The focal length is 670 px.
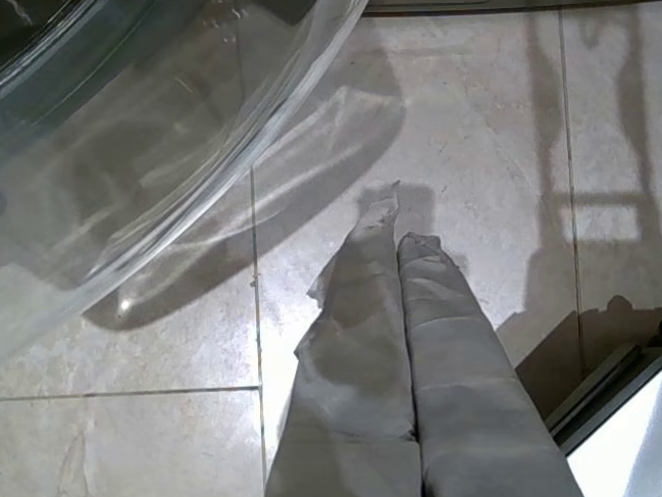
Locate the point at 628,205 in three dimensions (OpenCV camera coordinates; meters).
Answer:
(0.308, -0.044, 0.685)

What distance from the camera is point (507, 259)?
0.678 meters

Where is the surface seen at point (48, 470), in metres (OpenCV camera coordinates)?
(-0.283, 0.223, 0.650)

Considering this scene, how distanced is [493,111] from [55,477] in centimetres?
57.9

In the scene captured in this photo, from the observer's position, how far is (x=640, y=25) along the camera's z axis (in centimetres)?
70.4

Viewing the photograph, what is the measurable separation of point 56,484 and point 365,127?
18.78 inches

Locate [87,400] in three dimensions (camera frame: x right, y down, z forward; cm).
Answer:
(-24.5, 15.3, 65.8)

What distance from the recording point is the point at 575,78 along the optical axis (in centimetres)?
69.8

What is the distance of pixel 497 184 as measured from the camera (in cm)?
68.5

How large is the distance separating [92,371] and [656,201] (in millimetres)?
604

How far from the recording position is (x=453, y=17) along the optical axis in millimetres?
701

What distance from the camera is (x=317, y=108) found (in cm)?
69.3

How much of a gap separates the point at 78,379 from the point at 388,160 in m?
0.385

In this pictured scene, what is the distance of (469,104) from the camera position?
69.3 centimetres

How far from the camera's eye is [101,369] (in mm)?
662

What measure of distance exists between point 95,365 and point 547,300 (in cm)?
46.3

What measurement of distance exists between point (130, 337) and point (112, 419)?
0.277ft

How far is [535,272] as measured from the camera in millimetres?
676
